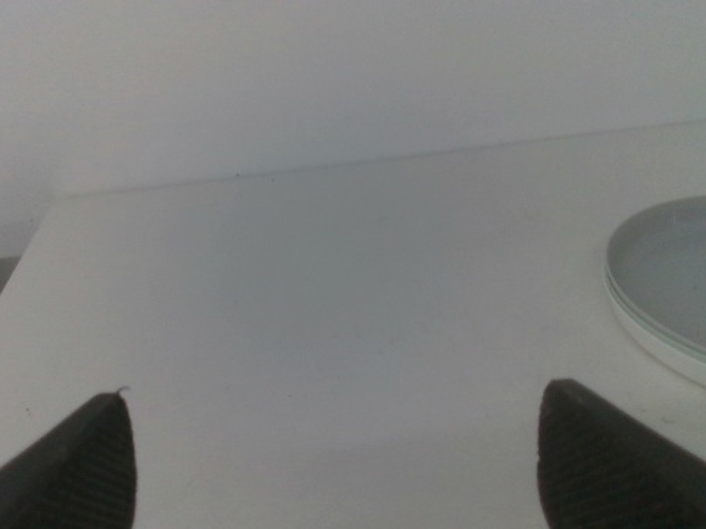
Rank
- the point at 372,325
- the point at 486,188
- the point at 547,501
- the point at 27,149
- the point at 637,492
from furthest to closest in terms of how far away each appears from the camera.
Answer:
the point at 27,149 → the point at 486,188 → the point at 372,325 → the point at 547,501 → the point at 637,492

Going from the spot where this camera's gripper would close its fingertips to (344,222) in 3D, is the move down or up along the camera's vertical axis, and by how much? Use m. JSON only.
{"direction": "up", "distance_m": 0.062}

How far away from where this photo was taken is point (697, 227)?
458 mm

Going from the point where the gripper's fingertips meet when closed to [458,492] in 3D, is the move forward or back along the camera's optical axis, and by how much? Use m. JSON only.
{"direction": "forward", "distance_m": 0.180}

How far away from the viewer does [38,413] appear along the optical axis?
0.362 metres

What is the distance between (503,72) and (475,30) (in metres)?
0.048

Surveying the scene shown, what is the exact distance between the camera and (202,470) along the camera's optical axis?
1.040ft

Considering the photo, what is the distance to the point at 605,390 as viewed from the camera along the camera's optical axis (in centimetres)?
34.9

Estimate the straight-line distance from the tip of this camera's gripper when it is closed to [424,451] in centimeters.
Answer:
21.3

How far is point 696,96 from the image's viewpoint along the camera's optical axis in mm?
636

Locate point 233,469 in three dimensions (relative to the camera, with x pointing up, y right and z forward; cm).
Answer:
(-9.8, -5.7, 31.7)

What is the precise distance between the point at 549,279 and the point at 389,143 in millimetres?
245

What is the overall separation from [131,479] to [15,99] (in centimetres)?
54.7

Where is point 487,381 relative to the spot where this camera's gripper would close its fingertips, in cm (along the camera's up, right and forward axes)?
(-3.3, 7.4, 24.1)

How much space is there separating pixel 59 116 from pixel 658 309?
1.622ft

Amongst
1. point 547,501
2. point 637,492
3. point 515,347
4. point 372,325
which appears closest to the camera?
point 637,492

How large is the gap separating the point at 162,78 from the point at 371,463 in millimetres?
399

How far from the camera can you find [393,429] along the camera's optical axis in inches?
13.12

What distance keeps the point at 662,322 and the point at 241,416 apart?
0.238 m

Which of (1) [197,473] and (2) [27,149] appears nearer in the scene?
(1) [197,473]

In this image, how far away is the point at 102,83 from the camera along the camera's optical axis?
1.855 ft

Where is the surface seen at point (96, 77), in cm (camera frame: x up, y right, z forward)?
(16.0, -21.9, 56.3)

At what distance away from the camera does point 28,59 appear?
54.8cm

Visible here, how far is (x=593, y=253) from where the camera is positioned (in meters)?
0.458

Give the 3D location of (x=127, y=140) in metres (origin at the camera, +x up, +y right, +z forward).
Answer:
(0.112, -0.204, 0.594)

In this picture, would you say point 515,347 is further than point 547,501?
Yes

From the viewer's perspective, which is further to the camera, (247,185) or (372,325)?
(247,185)
